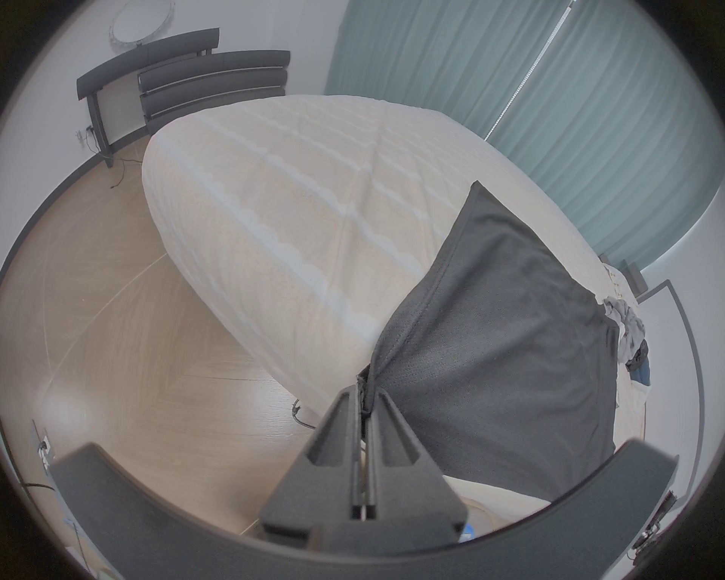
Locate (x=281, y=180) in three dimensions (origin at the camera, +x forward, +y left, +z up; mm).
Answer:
(177, 82, 112)

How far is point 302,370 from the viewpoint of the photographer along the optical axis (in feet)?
0.454

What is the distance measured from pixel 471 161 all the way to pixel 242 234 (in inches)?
22.16

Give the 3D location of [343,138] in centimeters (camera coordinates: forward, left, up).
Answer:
(25.8, 2.8, 23.7)

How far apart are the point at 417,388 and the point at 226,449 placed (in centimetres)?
53.3

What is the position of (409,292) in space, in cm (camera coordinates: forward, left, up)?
(15.9, -3.9, -0.2)

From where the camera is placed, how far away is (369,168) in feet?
0.744

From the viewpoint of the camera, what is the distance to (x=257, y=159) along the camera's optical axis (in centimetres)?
18.4

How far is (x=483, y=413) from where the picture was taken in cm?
11.5

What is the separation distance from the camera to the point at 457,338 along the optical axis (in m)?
0.136

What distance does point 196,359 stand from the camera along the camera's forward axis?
1.326 ft

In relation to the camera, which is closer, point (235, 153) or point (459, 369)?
point (459, 369)

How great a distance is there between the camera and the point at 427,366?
121 millimetres

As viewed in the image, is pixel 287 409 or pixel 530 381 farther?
pixel 287 409

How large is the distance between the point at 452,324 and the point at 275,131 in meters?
0.334

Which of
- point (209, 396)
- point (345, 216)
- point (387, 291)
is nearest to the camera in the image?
point (387, 291)

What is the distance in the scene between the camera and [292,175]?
185 millimetres

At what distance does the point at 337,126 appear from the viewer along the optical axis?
0.914ft

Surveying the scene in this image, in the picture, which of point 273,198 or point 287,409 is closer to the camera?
point 273,198

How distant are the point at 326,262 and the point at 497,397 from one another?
0.572 feet

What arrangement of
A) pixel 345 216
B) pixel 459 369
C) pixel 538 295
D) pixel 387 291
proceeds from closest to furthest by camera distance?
pixel 459 369, pixel 387 291, pixel 345 216, pixel 538 295

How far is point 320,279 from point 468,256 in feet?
0.484

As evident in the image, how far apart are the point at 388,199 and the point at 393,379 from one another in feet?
0.604
